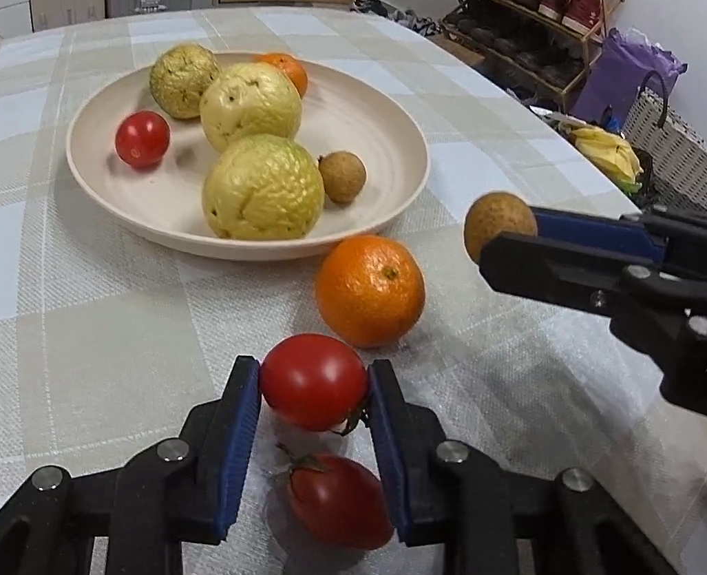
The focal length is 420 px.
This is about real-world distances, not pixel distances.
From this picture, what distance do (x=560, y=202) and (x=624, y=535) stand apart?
33.3 cm

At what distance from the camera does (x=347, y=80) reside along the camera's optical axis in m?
0.32

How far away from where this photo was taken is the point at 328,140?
0.29 m

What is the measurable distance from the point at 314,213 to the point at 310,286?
3.9cm

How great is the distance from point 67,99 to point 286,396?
0.34 metres

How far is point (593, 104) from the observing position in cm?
131.5

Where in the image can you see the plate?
(385,215)

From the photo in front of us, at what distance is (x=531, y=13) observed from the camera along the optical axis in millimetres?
1403

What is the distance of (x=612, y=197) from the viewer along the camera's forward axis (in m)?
0.38

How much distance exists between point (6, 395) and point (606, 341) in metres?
0.33

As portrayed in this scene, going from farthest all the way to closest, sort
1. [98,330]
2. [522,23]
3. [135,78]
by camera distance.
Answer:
[522,23]
[135,78]
[98,330]

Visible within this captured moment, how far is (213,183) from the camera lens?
179mm

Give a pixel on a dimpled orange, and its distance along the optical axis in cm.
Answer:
(369, 290), 14.8 cm

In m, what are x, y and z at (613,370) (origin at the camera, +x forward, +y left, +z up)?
(0.226, -0.163, -0.054)

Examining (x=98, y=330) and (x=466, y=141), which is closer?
(x=98, y=330)

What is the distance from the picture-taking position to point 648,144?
93.1cm

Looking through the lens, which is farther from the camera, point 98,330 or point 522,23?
point 522,23

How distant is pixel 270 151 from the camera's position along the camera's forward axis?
0.18m

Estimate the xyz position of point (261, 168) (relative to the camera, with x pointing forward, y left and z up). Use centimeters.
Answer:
(17.7, 4.0, 5.2)
